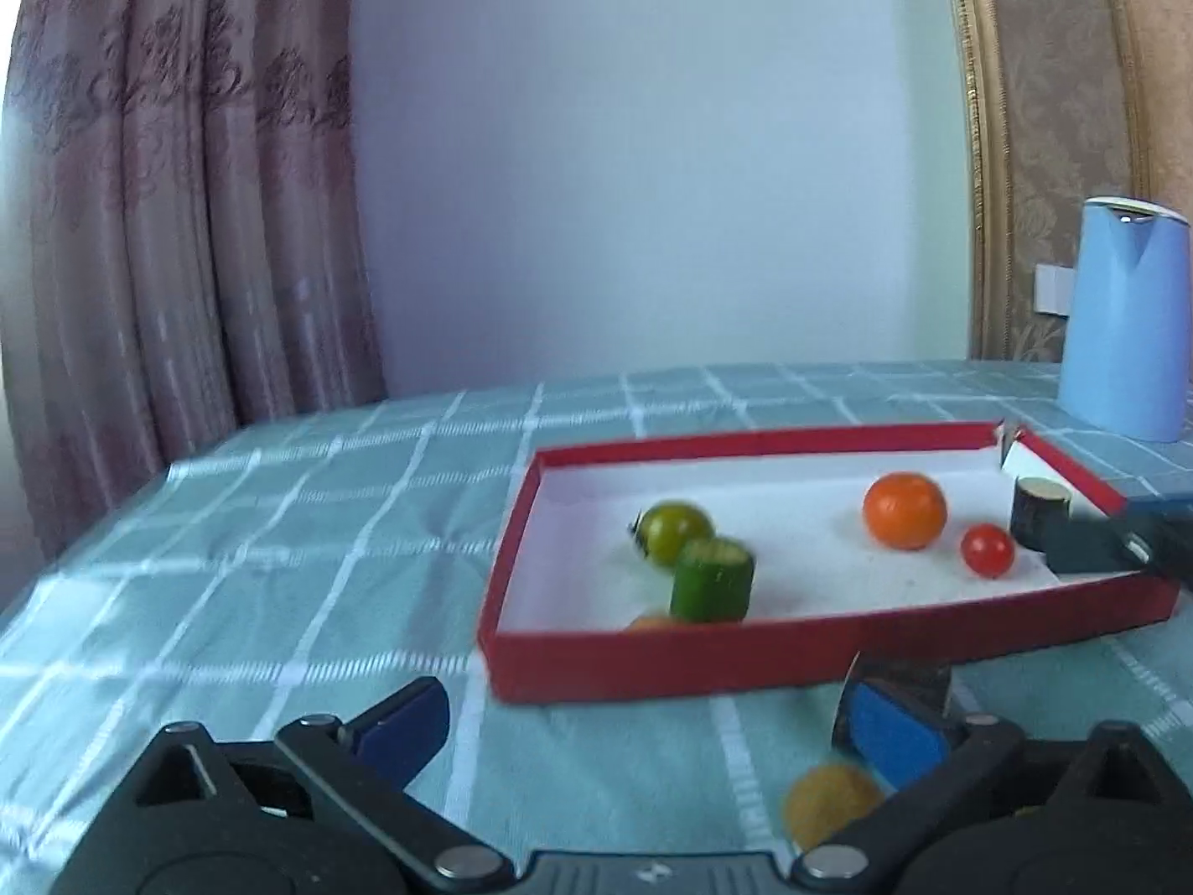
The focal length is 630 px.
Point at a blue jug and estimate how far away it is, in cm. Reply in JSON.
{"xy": [1129, 327], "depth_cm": 44.6}
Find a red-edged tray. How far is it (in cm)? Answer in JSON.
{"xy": [570, 580], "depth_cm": 30.0}
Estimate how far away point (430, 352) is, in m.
1.272
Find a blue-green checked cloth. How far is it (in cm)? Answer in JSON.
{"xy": [309, 565], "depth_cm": 32.5}
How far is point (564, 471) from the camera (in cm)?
37.6
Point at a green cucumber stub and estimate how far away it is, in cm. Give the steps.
Location: (714, 569)
Edges: (675, 575), (751, 586)
Size in pixels = √((751 - 675)² + (586 - 575)²) = 77 px
True size ≈ 3.2 cm
Distance from the camera = focal length · true size / size in pixels = 630 · 3.2 / 77 = 26.2 cm
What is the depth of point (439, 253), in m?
1.168
